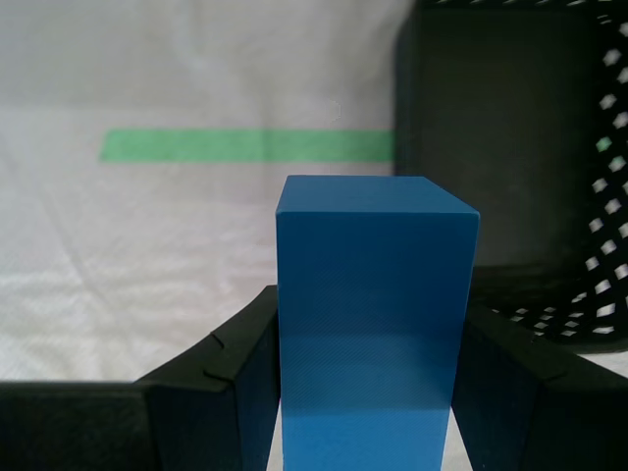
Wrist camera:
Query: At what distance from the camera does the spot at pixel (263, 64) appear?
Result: It's 22 cm away.
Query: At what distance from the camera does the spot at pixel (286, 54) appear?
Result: It's 22 cm away.
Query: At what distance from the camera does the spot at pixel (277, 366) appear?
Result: It's 8 cm away.
